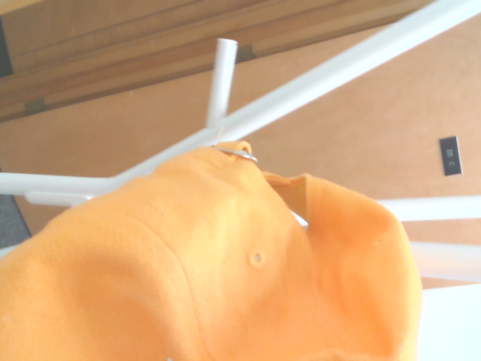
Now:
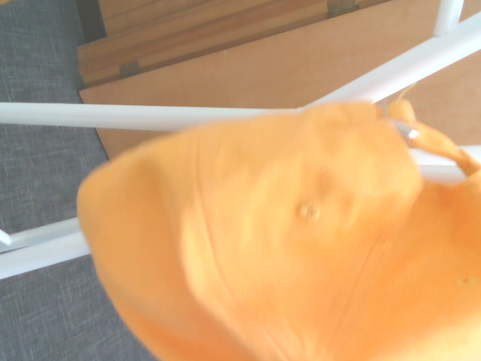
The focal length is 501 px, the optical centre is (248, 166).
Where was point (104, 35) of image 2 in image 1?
[11, 72]
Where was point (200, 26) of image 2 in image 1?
[107, 66]
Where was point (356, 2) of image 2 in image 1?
[253, 51]
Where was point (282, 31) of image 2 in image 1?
[186, 74]
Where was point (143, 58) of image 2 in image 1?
[50, 96]
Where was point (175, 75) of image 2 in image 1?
[81, 113]
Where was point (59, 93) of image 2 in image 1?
out of view
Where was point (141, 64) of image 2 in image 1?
[48, 102]
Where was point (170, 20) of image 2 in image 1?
[78, 60]
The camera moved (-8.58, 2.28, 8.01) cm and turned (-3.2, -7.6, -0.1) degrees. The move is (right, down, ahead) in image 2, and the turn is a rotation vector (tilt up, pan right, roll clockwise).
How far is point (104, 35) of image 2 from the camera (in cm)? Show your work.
Match in image 1: (11, 72)
Lens distortion: small
With the camera's turn undone = (11, 72) rotated by (3.2, 7.6, 0.1) degrees = (86, 48)
Shift in x = 86 - 104 = -18 px
Pixels from centre = 86 - 248 = -162 px
Depth = (focal length × move right - pixels from centre × move ahead) / shift = (501 × (-8.58) - (-162) × 8.01) / (-18) = (-4298.58 - (-1297.62)) / (-18) = -3000.96 / (-18) = 166.7 cm
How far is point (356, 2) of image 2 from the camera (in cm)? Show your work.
Match in image 1: (253, 51)
Lens distortion: small
With the camera's turn undone = (253, 51) rotated by (3.2, 7.6, 0.1) degrees = (321, 20)
Shift in x = 321 - 356 = -35 px
Pixels from centre = 321 - 248 = 73 px
Depth = (focal length × move right - pixels from centre × move ahead) / shift = (501 × (-8.58) - 73 × 8.01) / (-35) = (-4298.58 - 584.73) / (-35) = -4883.31 / (-35) = 139.5 cm
